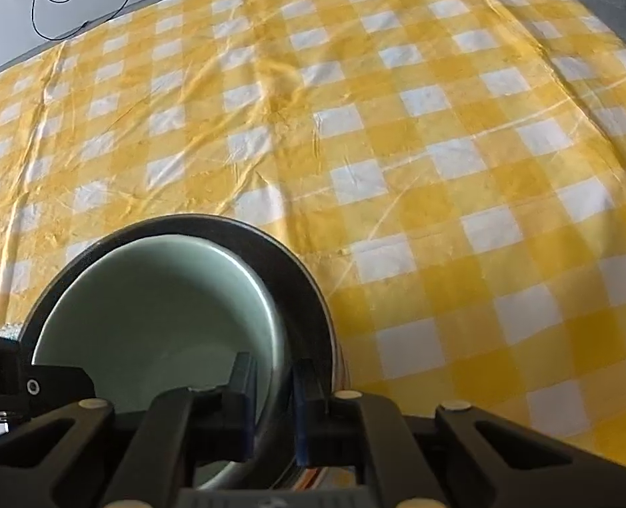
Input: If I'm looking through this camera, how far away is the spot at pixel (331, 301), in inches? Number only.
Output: 10.1
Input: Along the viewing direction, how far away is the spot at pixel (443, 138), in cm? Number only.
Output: 30.1
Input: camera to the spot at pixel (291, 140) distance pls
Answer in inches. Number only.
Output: 12.8
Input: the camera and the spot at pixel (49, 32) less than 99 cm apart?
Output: No
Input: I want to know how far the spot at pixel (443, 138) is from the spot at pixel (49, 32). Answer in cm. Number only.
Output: 148.5
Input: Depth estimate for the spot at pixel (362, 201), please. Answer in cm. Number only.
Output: 28.7
